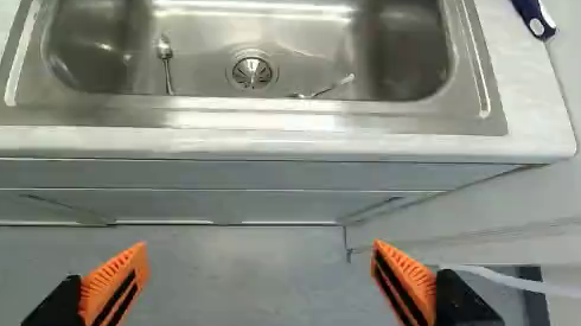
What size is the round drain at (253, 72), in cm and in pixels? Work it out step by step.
Real size ~ 9.4 cm
Edge pixels: (230, 72), (274, 72)
Size in the image = 274 - 230 = 44 px
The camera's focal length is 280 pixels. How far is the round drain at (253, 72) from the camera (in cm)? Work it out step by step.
Depth = focal length * real size / size in the image = 280 * 9.4 / 44 = 59.8 cm
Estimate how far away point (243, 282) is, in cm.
113.6
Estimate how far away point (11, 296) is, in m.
1.09
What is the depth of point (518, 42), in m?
0.39
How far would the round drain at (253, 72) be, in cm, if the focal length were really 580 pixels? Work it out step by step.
Depth = focal length * real size / size in the image = 580 * 9.4 / 44 = 123.9 cm
